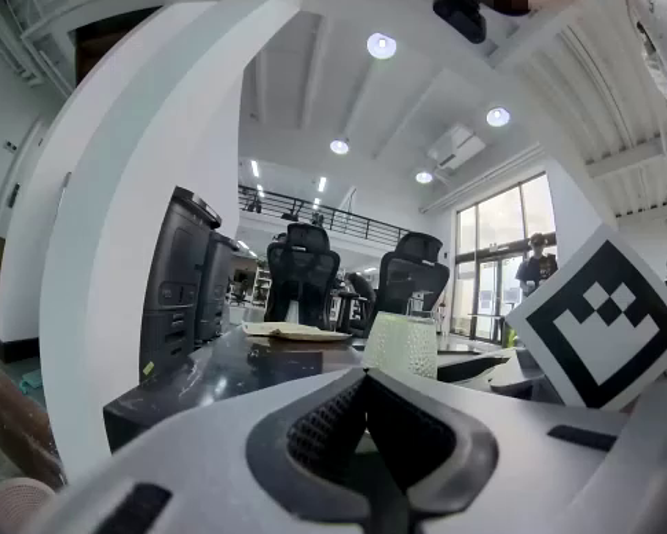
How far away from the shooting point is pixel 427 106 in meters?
4.29

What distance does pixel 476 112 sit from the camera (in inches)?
151.82

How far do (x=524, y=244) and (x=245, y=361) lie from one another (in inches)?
262.35

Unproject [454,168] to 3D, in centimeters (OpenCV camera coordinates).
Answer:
(405.0, -342.9, 597.2)

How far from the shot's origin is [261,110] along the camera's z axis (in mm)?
5284

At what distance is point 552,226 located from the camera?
3.51m

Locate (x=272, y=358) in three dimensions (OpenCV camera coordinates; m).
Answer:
(-0.097, 0.142, 0.310)

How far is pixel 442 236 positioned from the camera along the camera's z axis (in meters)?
6.93

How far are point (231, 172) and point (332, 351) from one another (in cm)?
356.9

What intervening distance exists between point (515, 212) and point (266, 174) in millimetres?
8037

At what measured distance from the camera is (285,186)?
6.92m

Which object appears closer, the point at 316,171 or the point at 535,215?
the point at 535,215

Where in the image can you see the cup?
[400, 344]

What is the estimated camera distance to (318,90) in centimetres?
457.8

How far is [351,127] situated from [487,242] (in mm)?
5589

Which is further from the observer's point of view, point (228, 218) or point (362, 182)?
point (362, 182)

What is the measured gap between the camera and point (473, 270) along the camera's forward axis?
5810 mm

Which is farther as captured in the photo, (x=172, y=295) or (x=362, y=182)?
(x=362, y=182)
